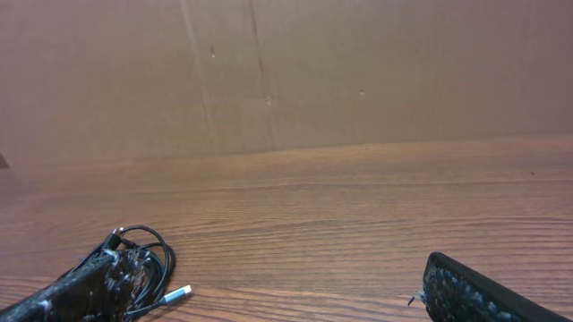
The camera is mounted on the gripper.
Looking through the camera, the spot at pixel 385,97 is about 0.57 m away.
Looking at the spot at pixel 166,216 and the spot at pixel 218,72, what sits nearer the lens is the spot at pixel 166,216.
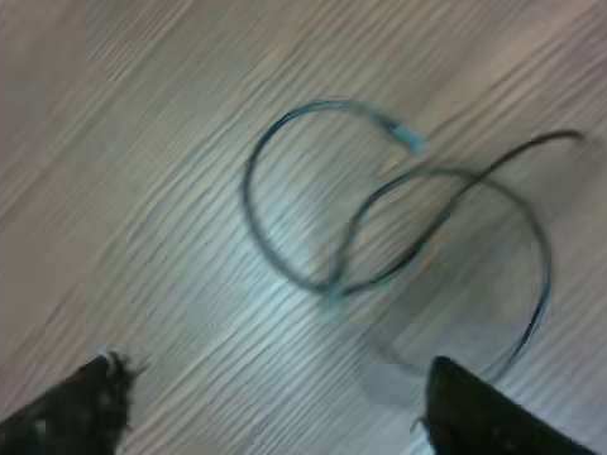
Looking through the camera, the spot at pixel 48,148 is about 0.34 m away.
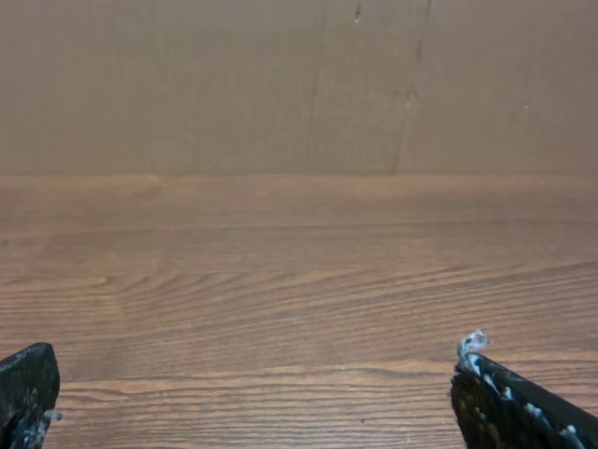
Looking through the camera, the spot at pixel 248,24 is about 0.53 m away.
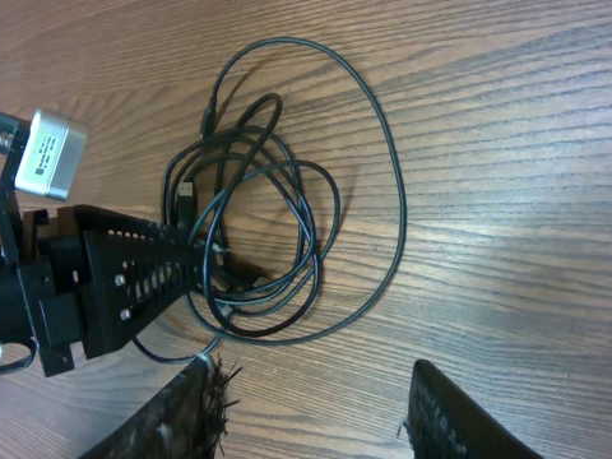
Looking through the camera, the spot at pixel 106,341 is about 0.23 m away.
